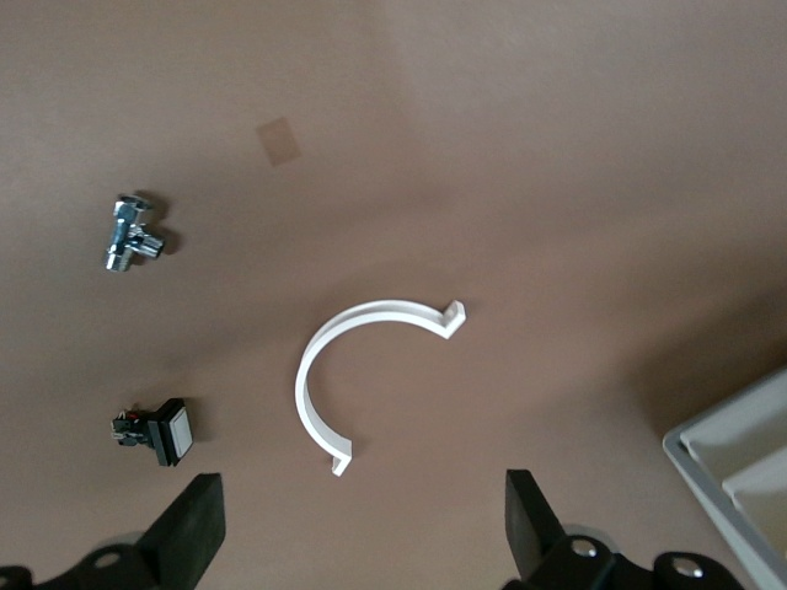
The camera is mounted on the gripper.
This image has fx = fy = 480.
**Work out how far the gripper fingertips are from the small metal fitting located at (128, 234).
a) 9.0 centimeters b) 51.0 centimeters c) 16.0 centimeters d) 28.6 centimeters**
d) 28.6 centimeters

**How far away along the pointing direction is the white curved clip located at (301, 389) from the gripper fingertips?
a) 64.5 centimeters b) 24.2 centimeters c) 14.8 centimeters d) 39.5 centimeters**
b) 24.2 centimeters

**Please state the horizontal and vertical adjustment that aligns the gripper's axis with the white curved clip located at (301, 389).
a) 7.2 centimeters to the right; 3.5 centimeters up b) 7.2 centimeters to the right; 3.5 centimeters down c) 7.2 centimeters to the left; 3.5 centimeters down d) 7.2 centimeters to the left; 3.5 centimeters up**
c) 7.2 centimeters to the left; 3.5 centimeters down

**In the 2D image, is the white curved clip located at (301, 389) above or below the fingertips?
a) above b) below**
a) above

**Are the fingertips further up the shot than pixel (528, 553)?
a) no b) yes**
b) yes

